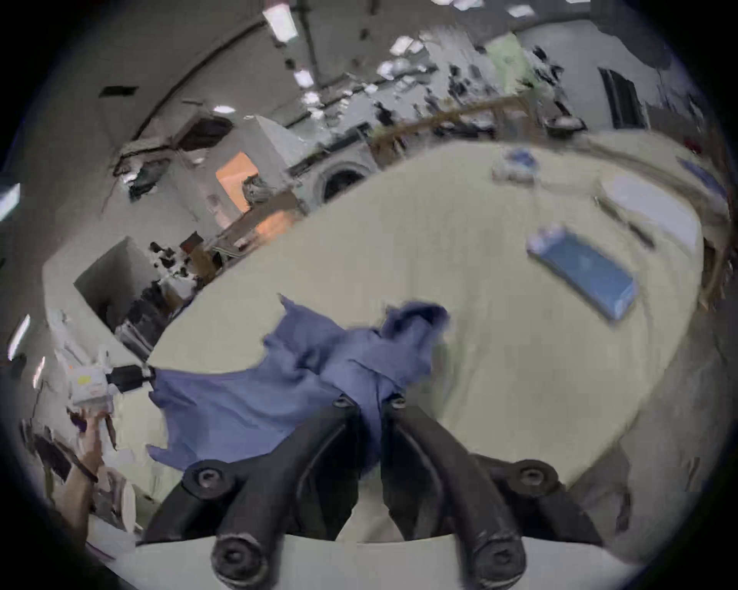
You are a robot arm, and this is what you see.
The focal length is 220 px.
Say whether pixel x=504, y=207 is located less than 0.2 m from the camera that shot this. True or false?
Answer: False.
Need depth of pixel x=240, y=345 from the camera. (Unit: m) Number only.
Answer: 0.414
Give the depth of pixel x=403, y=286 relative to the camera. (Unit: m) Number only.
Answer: 0.314
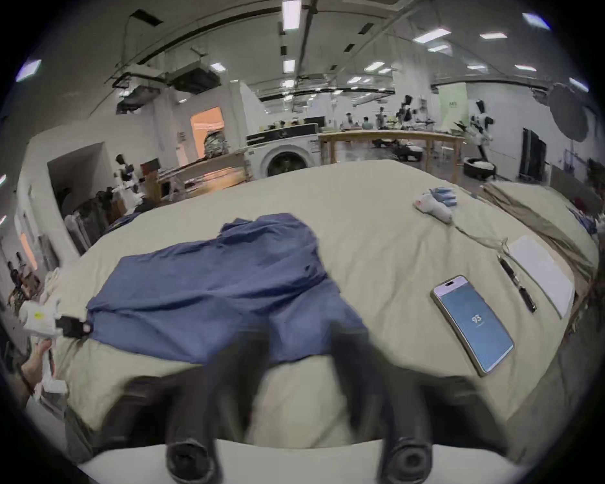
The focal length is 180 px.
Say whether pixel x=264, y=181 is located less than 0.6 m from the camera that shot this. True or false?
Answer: False.
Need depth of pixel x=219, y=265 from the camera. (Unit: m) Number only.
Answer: 0.354
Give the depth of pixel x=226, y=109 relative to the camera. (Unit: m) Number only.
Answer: 4.724
